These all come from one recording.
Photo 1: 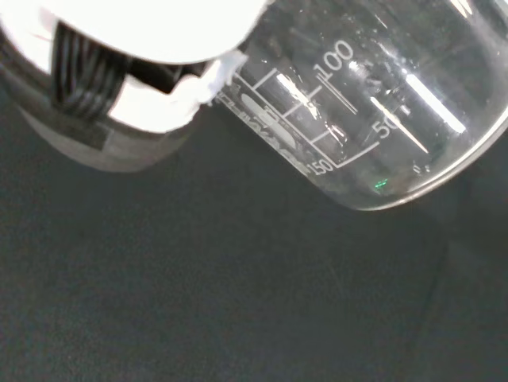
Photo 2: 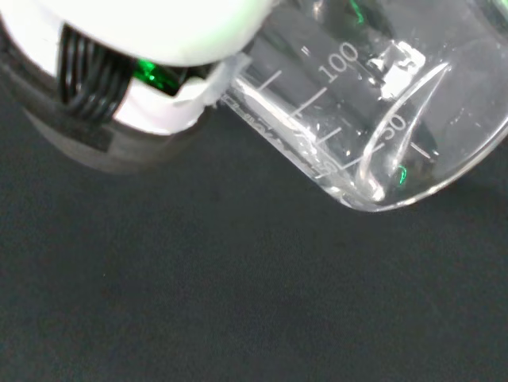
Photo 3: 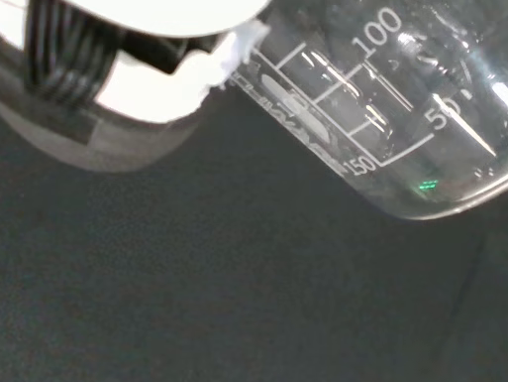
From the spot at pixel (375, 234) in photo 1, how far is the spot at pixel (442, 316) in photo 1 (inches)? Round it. 3 inches.
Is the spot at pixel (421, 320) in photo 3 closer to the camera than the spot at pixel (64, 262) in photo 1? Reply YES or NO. NO.
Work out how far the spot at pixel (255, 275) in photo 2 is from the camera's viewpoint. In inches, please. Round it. 9 inches.
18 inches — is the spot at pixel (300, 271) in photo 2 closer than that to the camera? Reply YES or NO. YES.
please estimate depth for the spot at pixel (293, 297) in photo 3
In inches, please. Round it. 12 inches.
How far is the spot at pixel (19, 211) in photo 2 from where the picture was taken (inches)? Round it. 9 inches.
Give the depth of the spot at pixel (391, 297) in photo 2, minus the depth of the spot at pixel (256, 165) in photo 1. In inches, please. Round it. -2 inches.
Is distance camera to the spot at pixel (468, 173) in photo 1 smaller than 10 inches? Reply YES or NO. NO.
